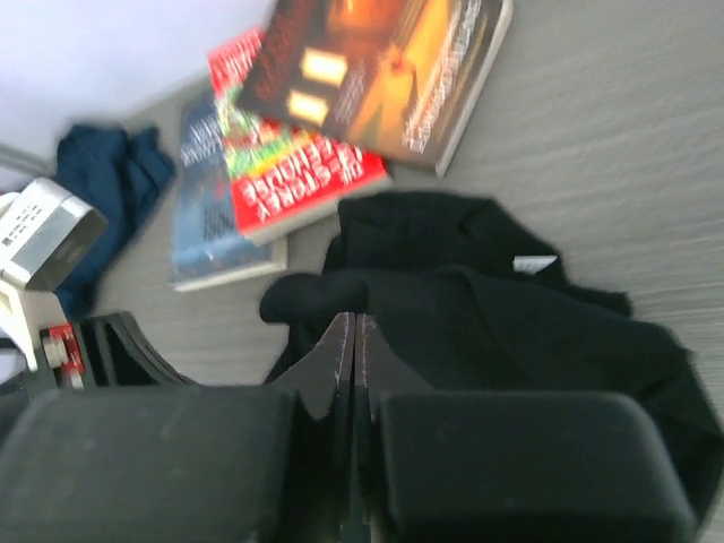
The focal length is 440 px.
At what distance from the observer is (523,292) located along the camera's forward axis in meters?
0.26

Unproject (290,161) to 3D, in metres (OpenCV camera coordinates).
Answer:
(-0.060, -0.090, 0.362)

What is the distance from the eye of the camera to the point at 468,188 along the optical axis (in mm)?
308

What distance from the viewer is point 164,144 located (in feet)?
1.72

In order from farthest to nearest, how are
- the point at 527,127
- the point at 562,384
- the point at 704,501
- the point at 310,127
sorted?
the point at 310,127, the point at 527,127, the point at 562,384, the point at 704,501

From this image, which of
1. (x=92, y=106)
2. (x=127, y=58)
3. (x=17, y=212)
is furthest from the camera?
(x=92, y=106)

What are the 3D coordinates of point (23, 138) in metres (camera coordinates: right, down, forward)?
(-0.504, -0.196, 0.649)

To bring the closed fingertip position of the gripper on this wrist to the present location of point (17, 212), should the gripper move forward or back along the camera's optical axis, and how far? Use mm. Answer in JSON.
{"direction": "forward", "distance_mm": 33}

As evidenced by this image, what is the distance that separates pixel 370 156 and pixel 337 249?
0.245 feet

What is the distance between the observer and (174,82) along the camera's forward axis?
20.62 inches

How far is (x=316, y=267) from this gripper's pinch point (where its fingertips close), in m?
0.22

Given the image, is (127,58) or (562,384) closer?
(562,384)

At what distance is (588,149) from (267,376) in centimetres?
29.2

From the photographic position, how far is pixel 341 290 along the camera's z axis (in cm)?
28.9

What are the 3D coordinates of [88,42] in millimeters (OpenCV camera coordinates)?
(-289, -241, 461)

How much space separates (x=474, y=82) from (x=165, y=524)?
0.32 m

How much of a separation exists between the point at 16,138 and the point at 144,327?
411 millimetres

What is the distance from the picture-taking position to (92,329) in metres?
0.18

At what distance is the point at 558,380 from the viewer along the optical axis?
9.79 inches

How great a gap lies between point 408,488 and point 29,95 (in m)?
0.71

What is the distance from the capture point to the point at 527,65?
0.30 m

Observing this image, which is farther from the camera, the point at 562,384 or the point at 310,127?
the point at 310,127

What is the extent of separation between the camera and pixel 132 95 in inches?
21.60

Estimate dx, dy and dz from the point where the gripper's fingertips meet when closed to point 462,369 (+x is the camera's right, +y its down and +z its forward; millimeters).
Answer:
(64, 43, 127)

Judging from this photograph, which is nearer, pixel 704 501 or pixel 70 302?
pixel 704 501

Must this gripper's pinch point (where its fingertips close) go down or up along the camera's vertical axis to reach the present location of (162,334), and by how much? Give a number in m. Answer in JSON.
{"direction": "down", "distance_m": 0.049}

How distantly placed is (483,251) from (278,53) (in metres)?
0.24
